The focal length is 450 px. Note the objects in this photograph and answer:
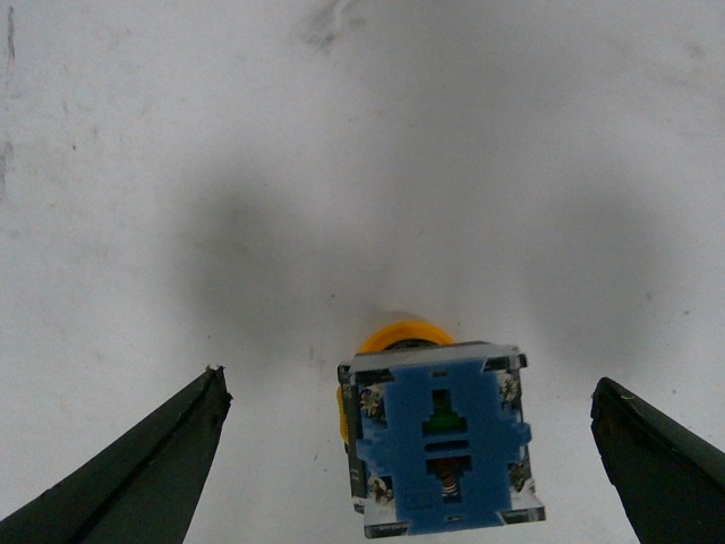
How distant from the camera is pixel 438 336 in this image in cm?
15.5

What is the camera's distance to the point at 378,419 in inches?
3.32

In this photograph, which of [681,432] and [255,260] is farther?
[255,260]

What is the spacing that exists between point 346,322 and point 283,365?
0.026 meters

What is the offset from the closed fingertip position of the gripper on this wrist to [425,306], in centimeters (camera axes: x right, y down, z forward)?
(1.3, -1.2, 5.6)

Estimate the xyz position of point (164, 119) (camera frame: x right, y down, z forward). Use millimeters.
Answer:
(-72, -58, 163)

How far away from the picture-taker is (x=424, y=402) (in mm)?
82

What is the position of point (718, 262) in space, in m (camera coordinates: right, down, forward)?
(0.127, -0.006, 0.159)

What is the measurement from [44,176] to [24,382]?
0.242ft

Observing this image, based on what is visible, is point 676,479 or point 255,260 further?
point 255,260

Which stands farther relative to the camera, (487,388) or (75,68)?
(75,68)

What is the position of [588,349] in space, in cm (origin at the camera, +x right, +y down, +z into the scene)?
(7.9, 2.5, 15.7)

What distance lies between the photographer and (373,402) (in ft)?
0.277

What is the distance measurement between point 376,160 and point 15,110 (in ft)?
0.438

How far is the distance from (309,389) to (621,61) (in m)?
0.164

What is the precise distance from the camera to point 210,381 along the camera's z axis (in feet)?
0.300

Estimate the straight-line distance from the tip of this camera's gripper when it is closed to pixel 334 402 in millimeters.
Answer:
61

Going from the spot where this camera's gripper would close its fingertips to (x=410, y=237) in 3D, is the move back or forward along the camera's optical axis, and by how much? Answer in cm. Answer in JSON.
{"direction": "forward", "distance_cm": 5.8}

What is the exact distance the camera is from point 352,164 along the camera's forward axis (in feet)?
0.530

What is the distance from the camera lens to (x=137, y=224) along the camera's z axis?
0.160 m

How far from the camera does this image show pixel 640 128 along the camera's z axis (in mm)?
163

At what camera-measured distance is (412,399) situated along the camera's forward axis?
3.25 inches

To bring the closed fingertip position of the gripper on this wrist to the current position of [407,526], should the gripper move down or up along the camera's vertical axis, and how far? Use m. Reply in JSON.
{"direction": "down", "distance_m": 0.023}

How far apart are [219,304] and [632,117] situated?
0.163 m

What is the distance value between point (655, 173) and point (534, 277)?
0.192ft
